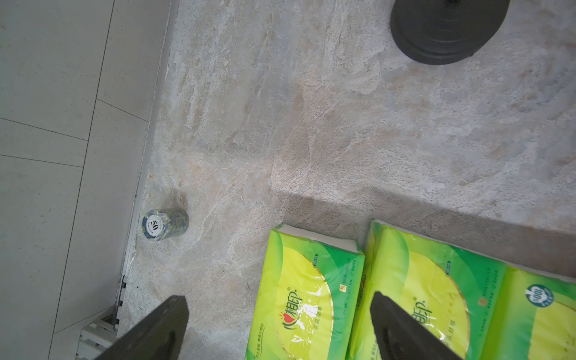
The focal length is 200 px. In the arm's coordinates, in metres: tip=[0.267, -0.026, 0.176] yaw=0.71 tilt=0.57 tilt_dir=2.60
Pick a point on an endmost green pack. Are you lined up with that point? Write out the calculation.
Endmost green pack: at (302, 320)
Spot straight below the gripper: (300, 252)
Offset right in the image ≈ 0.002 m
Offset up in the image ≈ -0.058 m
Image right, in the arm's axes = (cos(yaw), sin(yaw)) = (cos(0.71), sin(0.71)) = (0.758, 0.652)
Image up, in the arm's axes = (-sin(yaw), cos(yaw)) = (-0.652, 0.758)
Move = offset right × image right + offset up × image up = 0.002 × (0.758, 0.652) + (-0.058) × (-0.652, 0.758) = (0.039, -0.043) m
Target = tip + move = (0.267, -0.026) + (0.039, -0.043) = (0.306, -0.069) m
Length of the move = √(0.039² + (-0.043)²) = 0.058 m
Lined up (within 0.02 m)? 0.058 ≥ 0.02, so no
